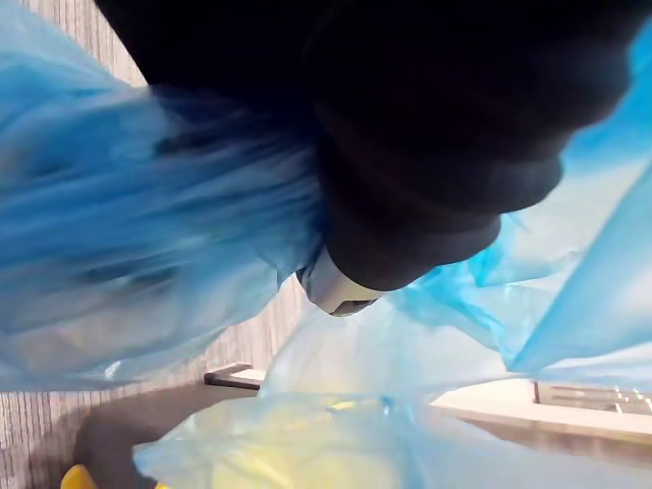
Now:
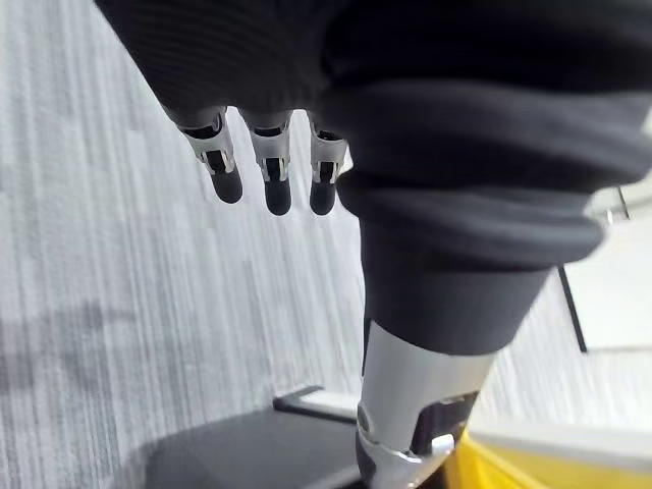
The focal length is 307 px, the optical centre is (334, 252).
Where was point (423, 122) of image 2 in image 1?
on the gripper
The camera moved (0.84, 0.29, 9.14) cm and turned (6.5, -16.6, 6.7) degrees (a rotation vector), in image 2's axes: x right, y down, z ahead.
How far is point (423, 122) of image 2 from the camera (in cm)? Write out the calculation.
In image 1: it moves with the camera, so can't triangulate
Depth ~ 4.7 cm
